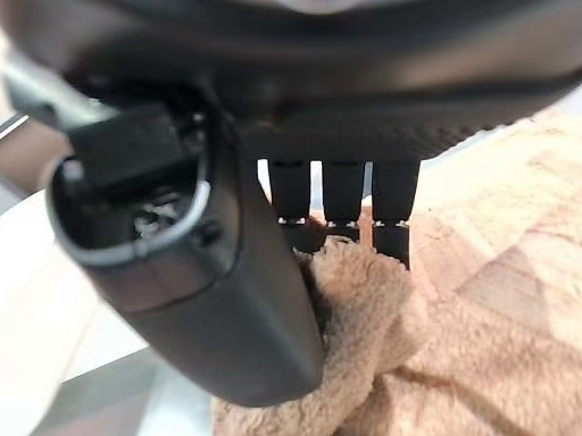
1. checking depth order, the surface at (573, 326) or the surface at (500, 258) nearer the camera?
The surface at (573, 326).
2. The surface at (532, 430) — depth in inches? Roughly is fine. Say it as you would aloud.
Four inches.
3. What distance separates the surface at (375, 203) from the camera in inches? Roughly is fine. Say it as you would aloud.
Five inches.
